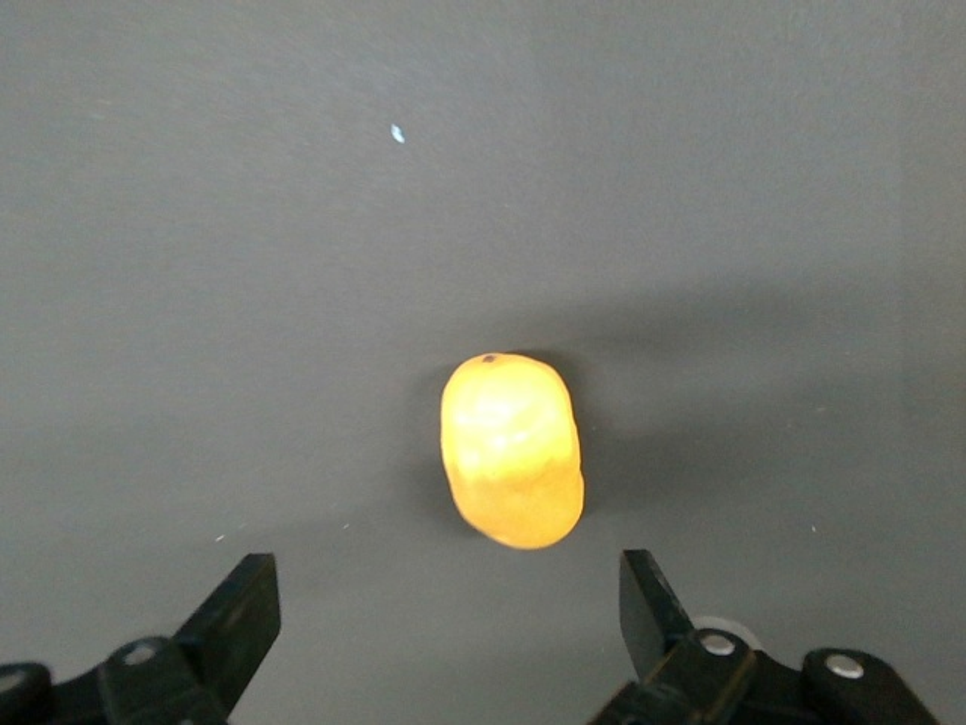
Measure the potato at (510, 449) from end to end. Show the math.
Physical size ~ 8.4 cm
Opposite edges: (502, 354), (519, 548)
Apparent size = sqrt((519 - 502)**2 + (548 - 354)**2) = 195 px
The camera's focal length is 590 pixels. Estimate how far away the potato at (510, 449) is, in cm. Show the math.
Depth = focal length * physical size / apparent size = 590 * 8.4 / 195 = 25.4 cm
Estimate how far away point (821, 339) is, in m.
0.28
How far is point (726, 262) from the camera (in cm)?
26.7
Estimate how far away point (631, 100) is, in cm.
25.0
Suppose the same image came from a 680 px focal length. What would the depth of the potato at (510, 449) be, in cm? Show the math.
Depth = focal length * physical size / apparent size = 680 * 8.4 / 195 = 29.3 cm
